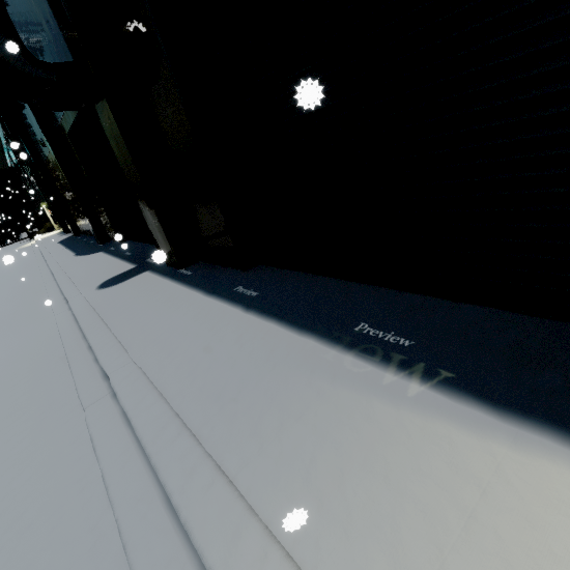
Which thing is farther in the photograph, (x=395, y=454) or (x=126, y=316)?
(x=126, y=316)

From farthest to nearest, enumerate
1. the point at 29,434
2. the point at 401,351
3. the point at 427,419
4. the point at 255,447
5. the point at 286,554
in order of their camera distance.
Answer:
the point at 29,434, the point at 401,351, the point at 255,447, the point at 427,419, the point at 286,554

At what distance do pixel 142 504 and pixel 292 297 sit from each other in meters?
2.81

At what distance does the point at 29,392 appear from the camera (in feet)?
16.2

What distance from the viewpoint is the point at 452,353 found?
289 cm

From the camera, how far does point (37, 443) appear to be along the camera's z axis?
12.5 feet

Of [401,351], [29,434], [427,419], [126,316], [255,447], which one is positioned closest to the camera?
[427,419]

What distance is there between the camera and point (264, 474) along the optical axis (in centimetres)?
237

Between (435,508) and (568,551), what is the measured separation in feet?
1.80

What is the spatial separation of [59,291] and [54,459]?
7.99 metres

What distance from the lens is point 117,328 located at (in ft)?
18.0

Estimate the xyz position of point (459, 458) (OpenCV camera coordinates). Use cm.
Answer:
(105, 105, 210)

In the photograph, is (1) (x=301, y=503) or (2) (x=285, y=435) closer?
(1) (x=301, y=503)

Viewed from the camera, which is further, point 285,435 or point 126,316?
point 126,316

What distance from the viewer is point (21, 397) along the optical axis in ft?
15.9

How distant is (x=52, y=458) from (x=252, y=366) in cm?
233

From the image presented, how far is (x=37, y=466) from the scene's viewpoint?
344 centimetres

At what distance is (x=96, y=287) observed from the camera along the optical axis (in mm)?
8303

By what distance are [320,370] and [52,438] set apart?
3214 millimetres

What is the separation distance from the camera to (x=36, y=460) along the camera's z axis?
3.53 meters

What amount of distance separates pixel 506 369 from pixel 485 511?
3.72 ft

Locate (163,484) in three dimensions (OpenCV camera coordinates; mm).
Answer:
(-911, 1479, 2503)

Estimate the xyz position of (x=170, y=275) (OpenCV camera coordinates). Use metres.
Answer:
(-2.59, -0.24, 7.39)
